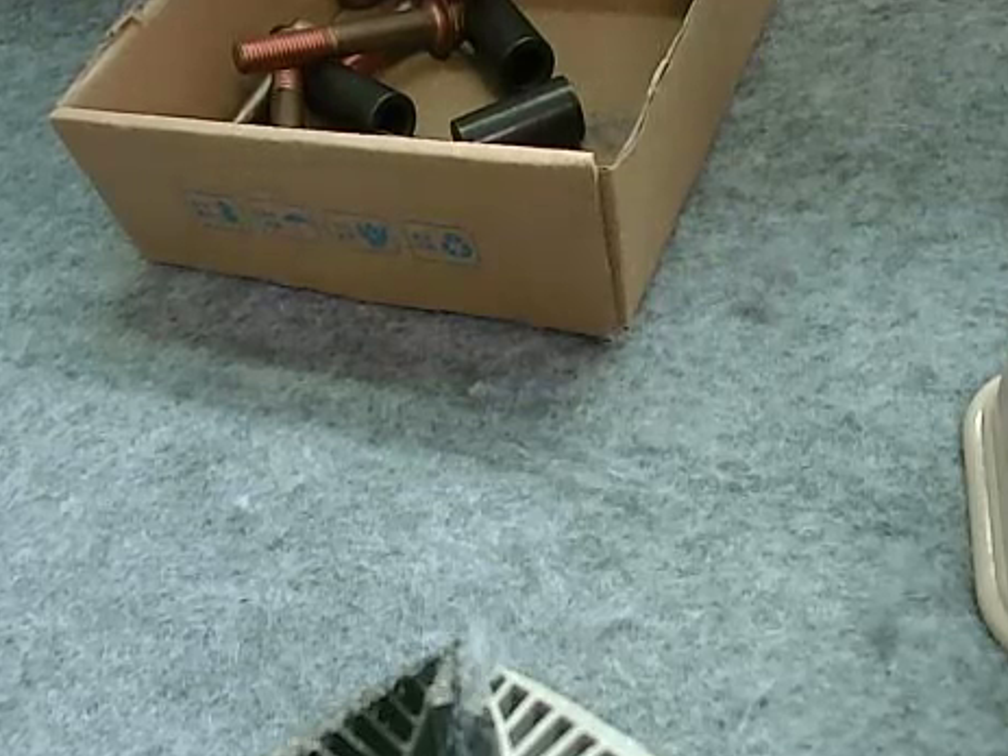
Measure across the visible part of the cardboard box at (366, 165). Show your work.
Physical span ≈ 16.1 cm
Endpoints: (81, 165), (699, 165)
Span in the image = 699 - 81 = 618 px
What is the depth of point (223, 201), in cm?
25.1
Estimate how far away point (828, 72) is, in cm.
27.7
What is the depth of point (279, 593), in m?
0.22
